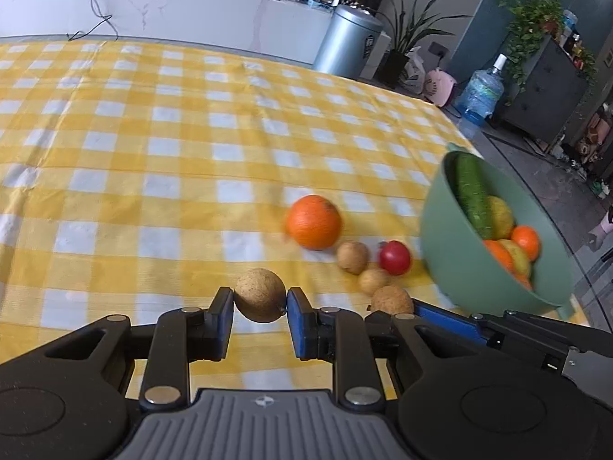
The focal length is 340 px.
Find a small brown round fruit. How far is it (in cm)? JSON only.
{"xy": [260, 294], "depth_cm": 14.4}
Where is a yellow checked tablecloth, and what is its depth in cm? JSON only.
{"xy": [79, 184], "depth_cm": 25.1}
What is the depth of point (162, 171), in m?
0.290
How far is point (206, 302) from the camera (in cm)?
21.9
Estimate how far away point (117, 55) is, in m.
0.415
